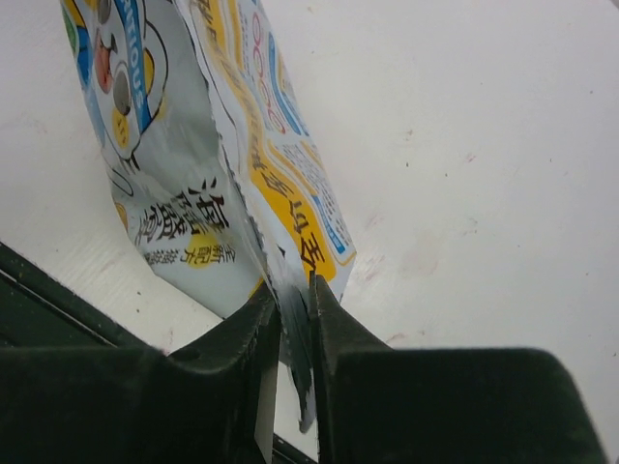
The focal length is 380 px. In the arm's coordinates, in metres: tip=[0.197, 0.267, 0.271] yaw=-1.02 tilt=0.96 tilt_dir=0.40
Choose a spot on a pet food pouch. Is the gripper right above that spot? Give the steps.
Pet food pouch: at (222, 193)
Going straight down, the gripper lands at: (296, 284)
Gap right in the image ~ -0.028 m
Gap up in the image ~ 0.035 m
Image right, in the arm's axes = (cos(yaw), sin(yaw)) = (cos(-1.02), sin(-1.02)) = (0.523, -0.852)
Image up, in the arm's axes = (-sin(yaw), cos(yaw)) = (0.852, 0.523)
Move = gap right * image right + gap up * image up = -0.028 * (0.523, -0.852) + 0.035 * (0.852, 0.523) = (0.015, 0.042) m
New position = tip + move = (0.197, 0.267) + (0.015, 0.042) = (0.212, 0.309) m
Distance to move = sqrt(0.015**2 + 0.042**2) = 0.045 m
Lined up (within 0.02 m)? 0.045 >= 0.02, so no
